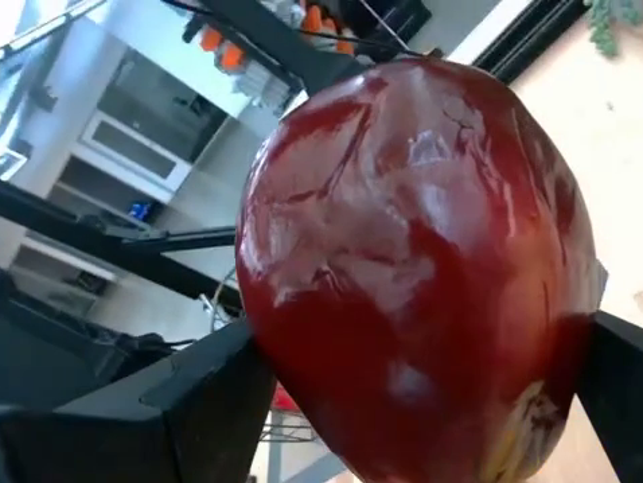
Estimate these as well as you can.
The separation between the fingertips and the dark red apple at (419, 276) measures 4 cm.
